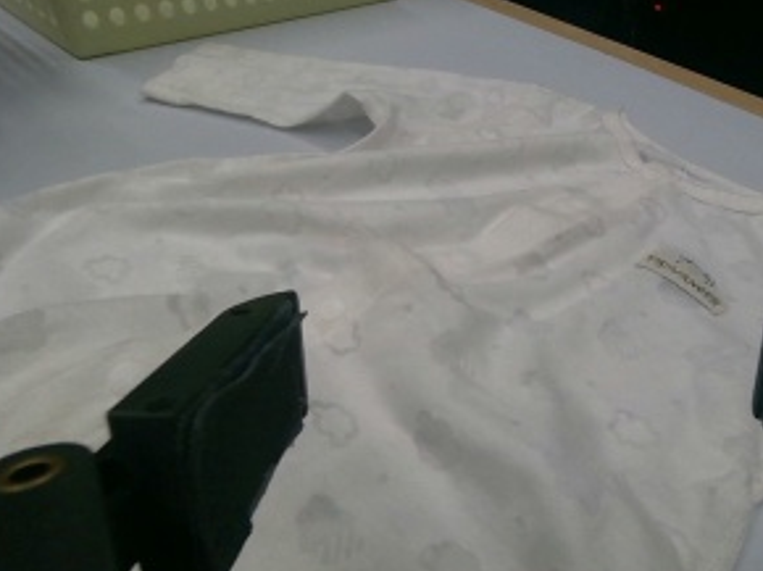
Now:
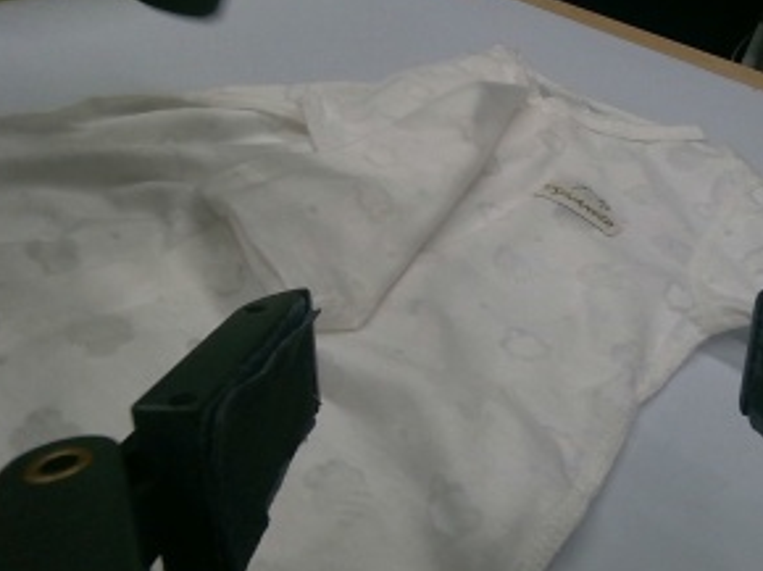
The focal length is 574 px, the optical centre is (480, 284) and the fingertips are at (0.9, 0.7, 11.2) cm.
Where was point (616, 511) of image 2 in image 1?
out of view
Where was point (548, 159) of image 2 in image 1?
[650, 227]
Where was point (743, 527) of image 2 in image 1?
out of view
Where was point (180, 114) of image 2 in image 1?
[297, 164]
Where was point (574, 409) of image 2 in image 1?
[689, 505]
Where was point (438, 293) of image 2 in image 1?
[549, 365]
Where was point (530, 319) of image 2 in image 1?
[638, 402]
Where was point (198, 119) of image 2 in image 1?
[313, 170]
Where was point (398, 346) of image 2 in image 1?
[514, 420]
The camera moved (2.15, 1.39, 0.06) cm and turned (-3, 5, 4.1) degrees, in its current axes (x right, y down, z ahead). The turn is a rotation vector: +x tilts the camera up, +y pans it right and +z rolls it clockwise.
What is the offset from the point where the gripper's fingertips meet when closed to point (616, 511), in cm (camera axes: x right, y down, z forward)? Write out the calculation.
Match in image 1: out of view, so can't triangulate
Depth by eye ≈ 15.3 cm
Right of the camera = (x - centre x) * depth / focal length = (616 - 480) * 15.3 / 574 = 3.6 cm
Down from the camera = (y - centre y) * depth / focal length = (511 - 284) * 15.3 / 574 = 6.1 cm
From the fingertips = (right, down, depth) - fingertips = (3.6, 6.1, 15.3) - (0.9, 0.7, 11.2) = (2.7, 5.4, 4.1) cm
Would the fingertips close on that exact spot? no
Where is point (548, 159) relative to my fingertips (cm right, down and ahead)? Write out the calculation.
Match in image 1: (650, 227)
Lens distortion: small
With the camera's turn undone = (650, 227) rotated by (3, -5, -4.1) degrees = (592, 188)
Disparity in x = 592 - 548 = 44 px
Pixels from centre = 592 - 480 = 112 px
Depth = (focal length * move right - pixels from centre * move ahead) / disparity = (574 * 2.15 - 112 * 0.06) / 44 = (1234.1 - 6.72) / 44 = 1227.38 / 44 = 27.9 cm
Right of the camera = (x - centre x) * depth / focal length = (548 - 480) * 27.9 / 574 = 3.3 cm
Down from the camera = (y - centre y) * depth / focal length = (159 - 284) * 27.9 / 574 = -6.1 cm
From the fingertips = (right, down, depth) - fingertips = (3.3, -6.1, 27.9) - (0.9, 0.7, 11.2) = (2.4, -6.8, 16.7) cm
Would the fingertips close on that exact spot? no
